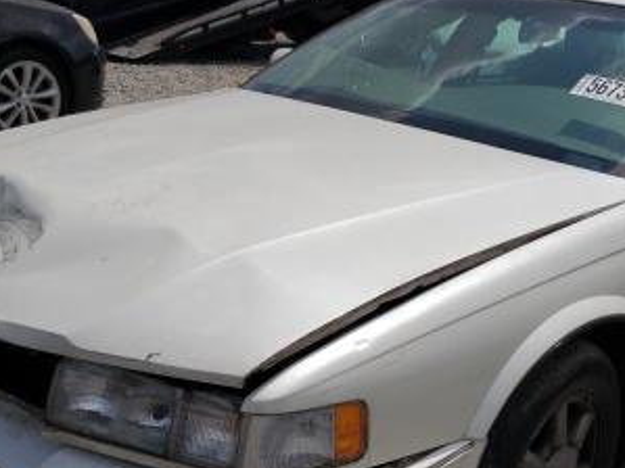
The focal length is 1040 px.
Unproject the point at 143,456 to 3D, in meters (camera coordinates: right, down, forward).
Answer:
(-0.31, 0.41, 1.92)

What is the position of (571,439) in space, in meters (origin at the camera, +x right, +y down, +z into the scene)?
(0.63, 0.50, 2.47)

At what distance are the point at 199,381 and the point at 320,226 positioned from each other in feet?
1.75

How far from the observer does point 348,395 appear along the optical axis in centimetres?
189

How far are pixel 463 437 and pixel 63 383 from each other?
795mm

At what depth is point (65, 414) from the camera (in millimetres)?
2006

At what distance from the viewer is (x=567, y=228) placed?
7.94 feet

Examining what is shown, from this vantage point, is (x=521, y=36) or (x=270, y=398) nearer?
(x=270, y=398)

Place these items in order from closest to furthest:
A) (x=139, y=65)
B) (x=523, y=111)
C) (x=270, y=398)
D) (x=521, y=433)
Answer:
(x=270, y=398) < (x=521, y=433) < (x=523, y=111) < (x=139, y=65)

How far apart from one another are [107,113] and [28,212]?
107cm

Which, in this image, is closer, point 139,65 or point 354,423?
point 354,423

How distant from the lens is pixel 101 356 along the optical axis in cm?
196

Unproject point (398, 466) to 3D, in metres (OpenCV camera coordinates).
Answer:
(0.17, 0.45, 1.99)

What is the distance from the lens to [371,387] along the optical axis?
1.92m

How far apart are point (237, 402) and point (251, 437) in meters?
0.07

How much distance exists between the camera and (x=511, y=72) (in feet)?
10.5

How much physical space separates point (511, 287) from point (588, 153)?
0.77 m

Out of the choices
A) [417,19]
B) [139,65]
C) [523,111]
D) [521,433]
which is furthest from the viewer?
[139,65]

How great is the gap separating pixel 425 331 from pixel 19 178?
3.73 feet

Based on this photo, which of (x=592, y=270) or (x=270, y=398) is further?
(x=592, y=270)

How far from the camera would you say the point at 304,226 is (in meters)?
2.28

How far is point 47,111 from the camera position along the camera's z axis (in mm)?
7210

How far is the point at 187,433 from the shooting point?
1.89 meters
